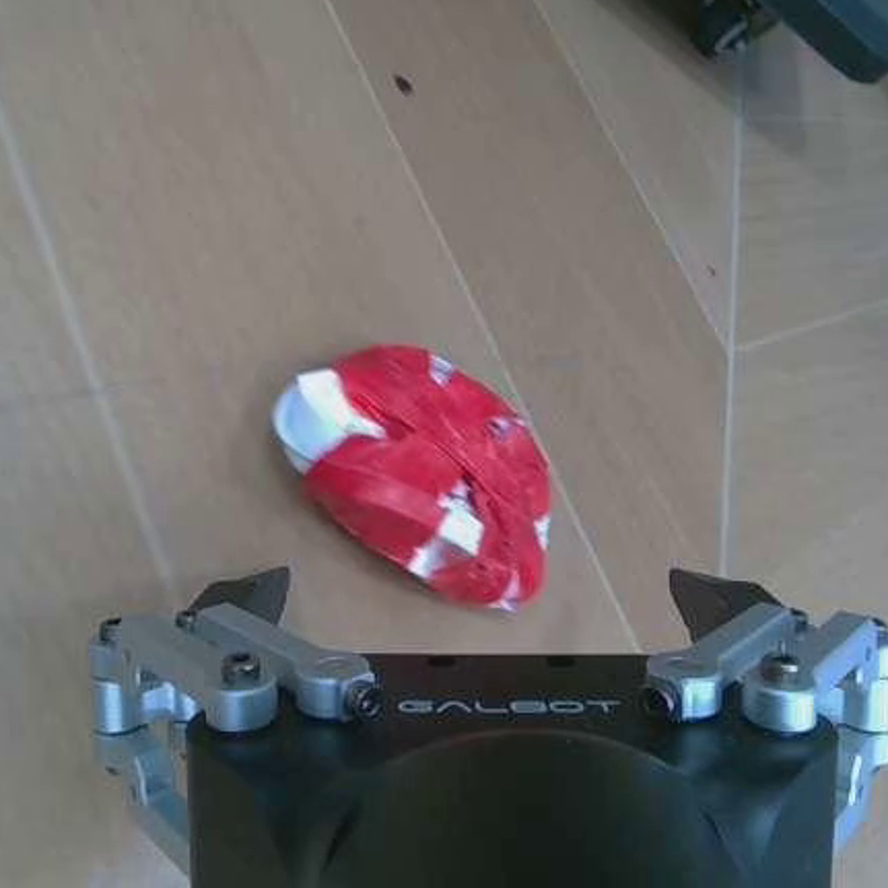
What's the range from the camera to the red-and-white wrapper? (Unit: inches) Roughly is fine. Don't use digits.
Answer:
Nine inches
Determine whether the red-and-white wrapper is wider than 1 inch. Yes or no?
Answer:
Yes
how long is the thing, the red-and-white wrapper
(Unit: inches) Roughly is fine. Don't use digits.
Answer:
Four inches
